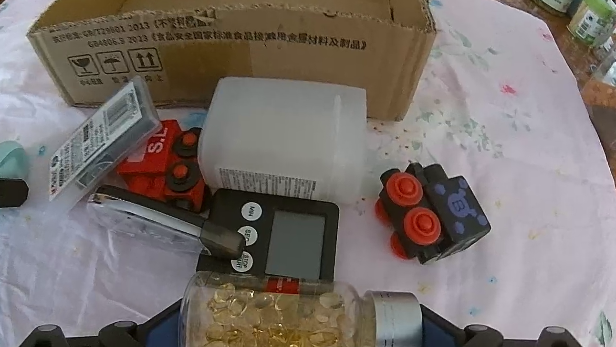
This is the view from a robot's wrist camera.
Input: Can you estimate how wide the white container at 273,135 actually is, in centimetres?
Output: 8.1
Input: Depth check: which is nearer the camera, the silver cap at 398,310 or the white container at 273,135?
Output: silver cap
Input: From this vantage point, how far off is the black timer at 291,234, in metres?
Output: 0.183
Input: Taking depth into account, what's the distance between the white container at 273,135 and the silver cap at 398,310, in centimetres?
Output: 10.1
